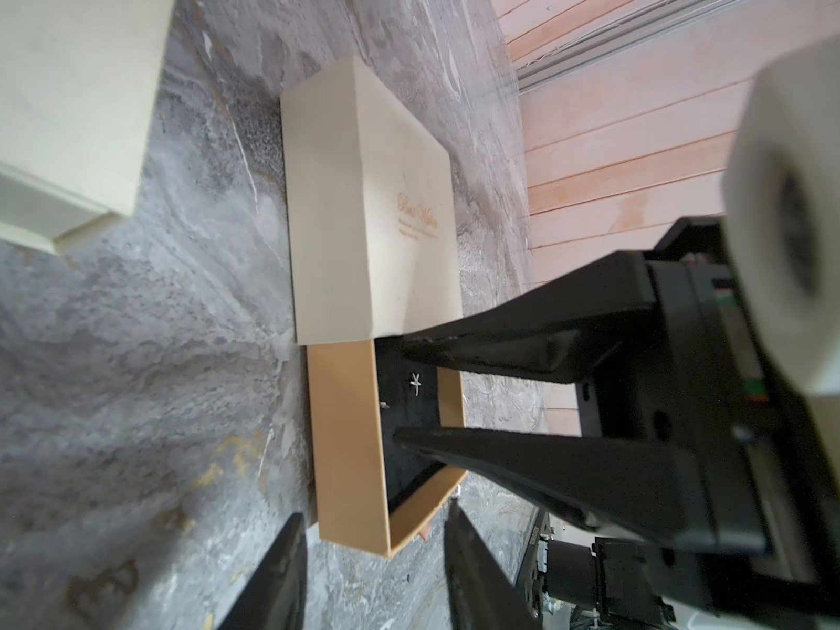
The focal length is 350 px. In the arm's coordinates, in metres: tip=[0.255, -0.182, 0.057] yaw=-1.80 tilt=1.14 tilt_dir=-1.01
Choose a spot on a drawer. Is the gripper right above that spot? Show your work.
Drawer: pixel (350, 436)
Where the gripper would land: (269, 500)
Offset right in the image ≈ 0.017 m
Offset up in the image ≈ 0.019 m
Image right, in the arm's axes = (cos(yaw), sin(yaw)) = (cos(-1.80), sin(-1.80)) = (-0.227, -0.974)
Image up, in the arm's axes = (-sin(yaw), cos(yaw)) = (0.974, -0.227)
Move = offset right × image right + offset up × image up = 0.017 × (-0.227, -0.974) + 0.019 × (0.974, -0.227) = (0.015, -0.021) m
Target = tip + move = (0.255, -0.182) + (0.015, -0.021) = (0.270, -0.203) m
Length of the move = √(0.015² + (-0.021)²) = 0.026 m
Lined up (within 0.02 m)? 0.026 ≥ 0.02, so no
